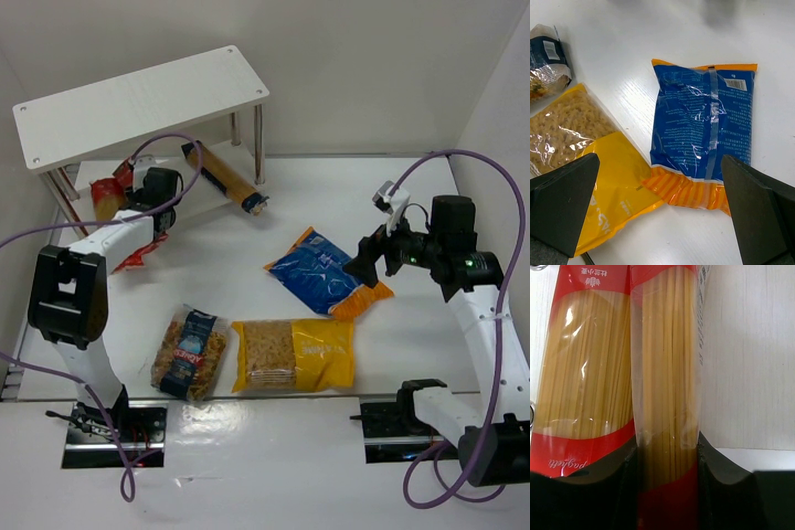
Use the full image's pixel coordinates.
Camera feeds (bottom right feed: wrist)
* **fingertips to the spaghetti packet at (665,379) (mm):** 52
